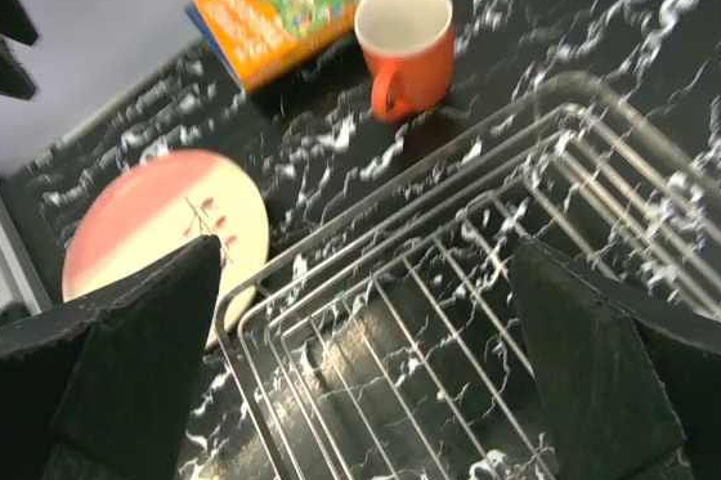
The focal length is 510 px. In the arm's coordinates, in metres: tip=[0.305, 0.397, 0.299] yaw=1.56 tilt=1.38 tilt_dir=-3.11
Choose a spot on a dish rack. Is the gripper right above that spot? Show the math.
Dish rack: at (381, 368)
Spot straight below the gripper: (442, 377)
Error right in the picture ≈ -0.047 m
Error up in the picture ≈ 0.008 m
Picture right, in the arm's axes = (cos(yaw), sin(yaw)) = (cos(1.56), sin(1.56)) = (0.011, 1.000)
Picture up, in the arm's axes = (-sin(yaw), cos(yaw)) = (-1.000, 0.011)
Move = error right × picture right + error up × picture up = -0.047 × (0.011, 1.000) + 0.008 × (-1.000, 0.011) = (-0.009, -0.047) m
New position = tip + move = (0.305, 0.397) + (-0.009, -0.047) = (0.296, 0.350) m
Distance to move = √((-0.009)² + (-0.047)²) = 0.048 m
Lined up (within 0.02 m)? 0.048 ≥ 0.02, so no
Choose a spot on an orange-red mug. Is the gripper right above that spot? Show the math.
Orange-red mug: at (404, 27)
Spot straight below the gripper: (442, 377)
Error right in the picture ≈ -0.004 m
Error up in the picture ≈ 0.282 m
Picture right, in the arm's axes = (cos(yaw), sin(yaw)) = (cos(1.56), sin(1.56)) = (0.011, 1.000)
Picture up, in the arm's axes = (-sin(yaw), cos(yaw)) = (-1.000, 0.011)
Move = error right × picture right + error up × picture up = -0.004 × (0.011, 1.000) + 0.282 × (-1.000, 0.011) = (-0.282, -0.001) m
New position = tip + move = (0.305, 0.397) + (-0.282, -0.001) = (0.023, 0.396) m
Distance to move = √((-0.282)² + (-0.001)²) = 0.282 m
Lined up (within 0.02 m)? 0.282 ≥ 0.02, so no
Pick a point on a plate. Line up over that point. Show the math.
Plate: at (180, 196)
Spot straight below the gripper: (442, 377)
Error right in the picture ≈ -0.244 m
Error up in the picture ≈ 0.176 m
Picture right, in the arm's axes = (cos(yaw), sin(yaw)) = (cos(1.56), sin(1.56)) = (0.011, 1.000)
Picture up, in the arm's axes = (-sin(yaw), cos(yaw)) = (-1.000, 0.011)
Move = error right × picture right + error up × picture up = -0.244 × (0.011, 1.000) + 0.176 × (-1.000, 0.011) = (-0.179, -0.242) m
New position = tip + move = (0.305, 0.397) + (-0.179, -0.242) = (0.126, 0.155) m
Distance to move = √((-0.179)² + (-0.242)²) = 0.301 m
Already lined up (within 0.02 m)? 0.301 ≥ 0.02, so no
